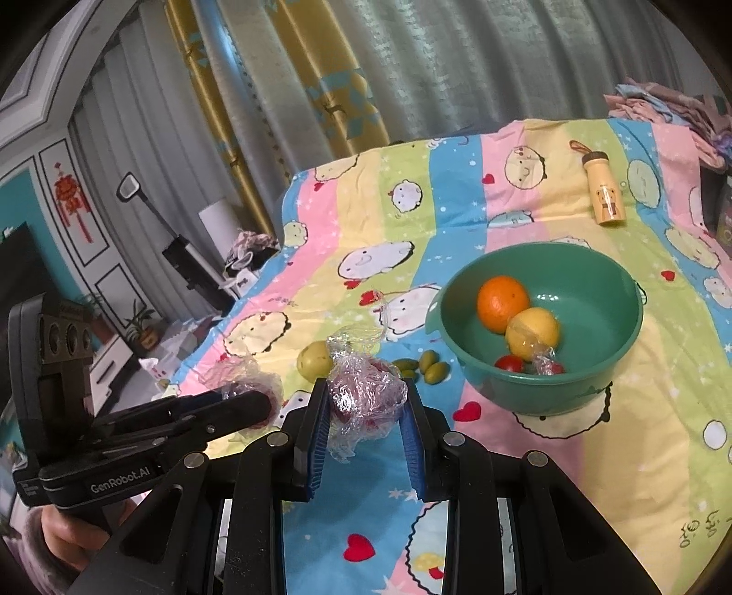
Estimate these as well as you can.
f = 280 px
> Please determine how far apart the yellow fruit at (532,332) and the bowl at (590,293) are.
Around 10.7 cm, point to point.
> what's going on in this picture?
a hand-held gripper is working over a colorful striped cartoon sheet with a green bowl of fruit, some loose fruit and a yellow bottle on it, with grey and gold curtains behind.
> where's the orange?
in the green bowl
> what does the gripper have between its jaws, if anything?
it's holding a round reddish item wrapped in clear plastic.
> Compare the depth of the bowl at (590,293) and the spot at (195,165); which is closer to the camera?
Closer: the bowl at (590,293)
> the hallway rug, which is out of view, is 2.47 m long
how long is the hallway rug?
2.47 m
